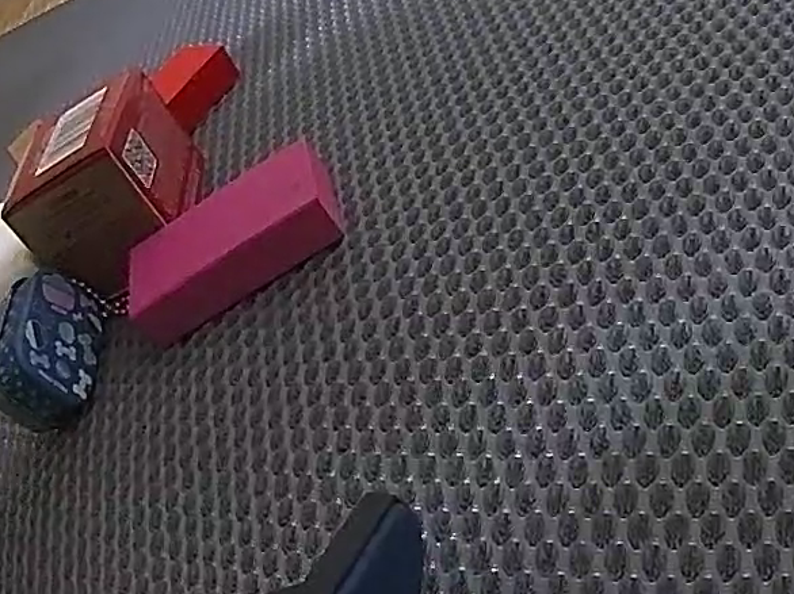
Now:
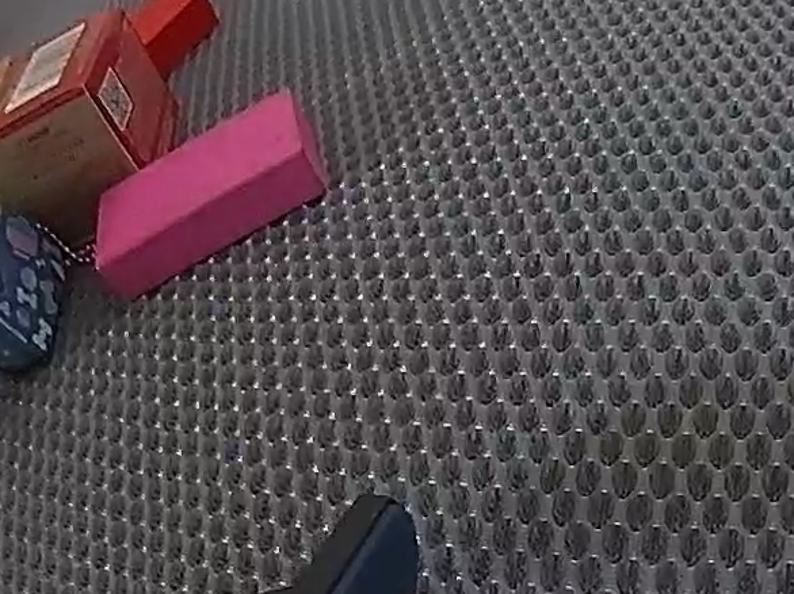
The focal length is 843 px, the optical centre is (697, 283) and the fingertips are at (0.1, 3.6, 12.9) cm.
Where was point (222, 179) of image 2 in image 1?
[245, 227]
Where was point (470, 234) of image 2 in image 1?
[480, 270]
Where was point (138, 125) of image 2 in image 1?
[163, 181]
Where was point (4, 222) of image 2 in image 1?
[40, 280]
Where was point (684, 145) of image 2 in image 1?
[683, 170]
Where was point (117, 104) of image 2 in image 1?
[141, 162]
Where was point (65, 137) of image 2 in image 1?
[94, 196]
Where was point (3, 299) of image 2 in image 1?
[42, 353]
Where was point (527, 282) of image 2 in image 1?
[534, 313]
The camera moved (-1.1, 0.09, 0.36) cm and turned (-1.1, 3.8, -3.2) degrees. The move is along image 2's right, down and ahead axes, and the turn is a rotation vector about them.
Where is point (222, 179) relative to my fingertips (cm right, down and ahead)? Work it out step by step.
In image 1: (245, 227)
Lens distortion: too large to triangulate
Depth ≈ 16.7 cm
Right of the camera ≈ -10.7 cm
Down from the camera ≈ -2.3 cm
Offset = (right, down, depth) − fingertips = (-10.7, -2.3, 16.7) − (0.1, 3.6, 12.9) = (-10.8, -5.9, 3.8) cm
Would the fingertips close on that exact spot? no
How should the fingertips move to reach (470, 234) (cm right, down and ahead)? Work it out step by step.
In image 1: (480, 270)
Lens distortion: small
Corrected for the turn = (480, 270) rotated by (1.1, -3.8, 3.2) degrees = (421, 239)
Disparity in x = 421 − 470 = -49 px
Pixels from centre = 421 − 697 = -276 px
Depth = (focal length × move right − pixels from centre × move ahead) / disparity = (843 × (-1.1) − (-276) × 0.36) / (-49) = (-927.3 − (-99.36)) / (-49) = -827.94 / (-49) = 16.9 cm
Right of the camera ≈ -4.7 cm
Down from the camera ≈ -1.0 cm
Offset = (right, down, depth) − fingertips = (-4.7, -1.0, 16.9) − (0.1, 3.6, 12.9) = (-4.8, -4.6, 4.0) cm
Would the fingertips close on that exact spot? no
